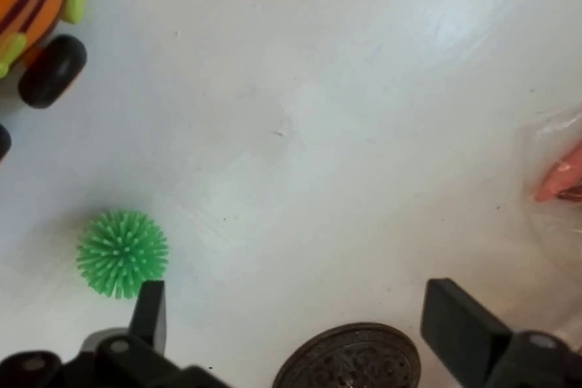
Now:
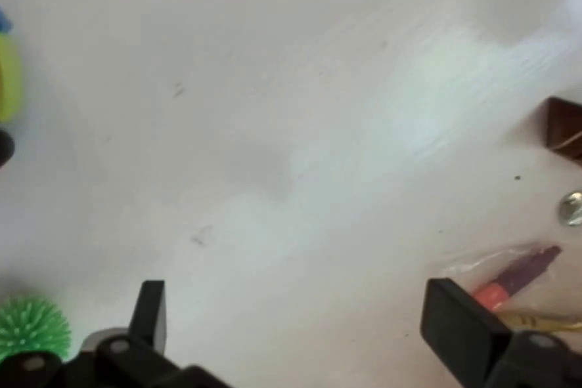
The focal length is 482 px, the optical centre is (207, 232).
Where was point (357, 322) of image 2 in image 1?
[445, 199]
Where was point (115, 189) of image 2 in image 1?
[188, 88]
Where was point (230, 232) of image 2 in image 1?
[309, 119]
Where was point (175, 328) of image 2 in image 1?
[261, 227]
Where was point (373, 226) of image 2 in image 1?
[459, 92]
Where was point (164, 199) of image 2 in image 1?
[238, 92]
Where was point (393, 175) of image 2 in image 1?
[481, 31]
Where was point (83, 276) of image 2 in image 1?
[166, 184]
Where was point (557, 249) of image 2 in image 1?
out of view
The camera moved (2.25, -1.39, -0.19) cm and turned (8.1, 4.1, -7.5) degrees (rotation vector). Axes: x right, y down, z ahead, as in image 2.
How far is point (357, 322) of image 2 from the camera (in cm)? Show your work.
Same point in image 1: (445, 199)
Lens distortion: small
Corrected for the turn = (445, 199) rotated by (-8.1, -4.1, 7.5) degrees = (402, 295)
Shift in x = 402 - 357 = 45 px
Pixels from centre = 402 - 207 = 195 px
Depth = (focal length × move right - pixels from centre × move ahead) / shift = (482 × 2.25 - 195 × (-0.19)) / 45 = (1084.5 - (-37.05)) / 45 = 1121.55 / 45 = 24.9 cm
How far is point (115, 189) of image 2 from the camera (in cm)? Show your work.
Same point in image 1: (188, 88)
Lens distortion: small
Corrected for the turn = (188, 88) rotated by (-8.1, -4.1, 7.5) degrees = (169, 156)
Shift in x = 169 - 115 = 54 px
Pixels from centre = 169 - 207 = -38 px
Depth = (focal length × move right - pixels from centre × move ahead) / shift = (482 × 2.25 - (-38) × (-0.19)) / 54 = (1084.5 - 7.22) / 54 = 1077.28 / 54 = 19.9 cm
